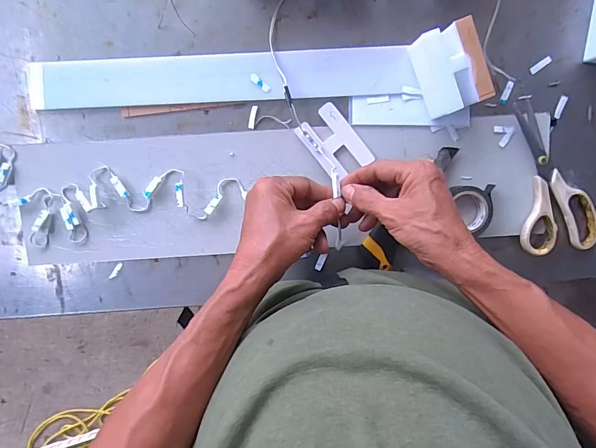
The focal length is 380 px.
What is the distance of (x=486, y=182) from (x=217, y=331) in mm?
341

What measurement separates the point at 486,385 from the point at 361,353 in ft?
0.27

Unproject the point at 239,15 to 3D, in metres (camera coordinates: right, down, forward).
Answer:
(-0.063, -0.228, 0.413)

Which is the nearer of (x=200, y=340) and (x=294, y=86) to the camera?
(x=200, y=340)

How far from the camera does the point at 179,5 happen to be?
1.335 ft

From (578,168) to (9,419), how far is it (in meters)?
1.71

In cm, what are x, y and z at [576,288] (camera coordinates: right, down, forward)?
(89.8, 20.7, 121.8)

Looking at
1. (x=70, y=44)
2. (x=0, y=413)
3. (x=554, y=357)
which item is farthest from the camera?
(x=0, y=413)

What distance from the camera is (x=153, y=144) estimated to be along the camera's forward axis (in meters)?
0.43

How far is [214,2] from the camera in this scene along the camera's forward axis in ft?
1.34

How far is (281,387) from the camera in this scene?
247mm

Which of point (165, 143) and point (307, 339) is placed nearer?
point (307, 339)

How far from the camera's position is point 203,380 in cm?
31.0

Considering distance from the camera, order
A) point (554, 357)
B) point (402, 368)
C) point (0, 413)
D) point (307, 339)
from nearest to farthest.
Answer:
point (402, 368)
point (307, 339)
point (554, 357)
point (0, 413)

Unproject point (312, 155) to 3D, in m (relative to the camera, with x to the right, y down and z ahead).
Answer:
(0.016, -0.077, 0.424)

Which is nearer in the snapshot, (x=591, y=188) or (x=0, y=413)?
(x=591, y=188)

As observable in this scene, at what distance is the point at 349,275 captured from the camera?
37.8cm

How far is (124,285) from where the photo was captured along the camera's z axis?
1.479 ft

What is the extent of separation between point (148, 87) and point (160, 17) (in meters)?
0.07

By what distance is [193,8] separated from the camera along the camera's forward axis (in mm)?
410

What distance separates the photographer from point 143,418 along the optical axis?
0.29 metres

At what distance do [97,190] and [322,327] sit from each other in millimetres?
305

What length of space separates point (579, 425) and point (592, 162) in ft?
0.99
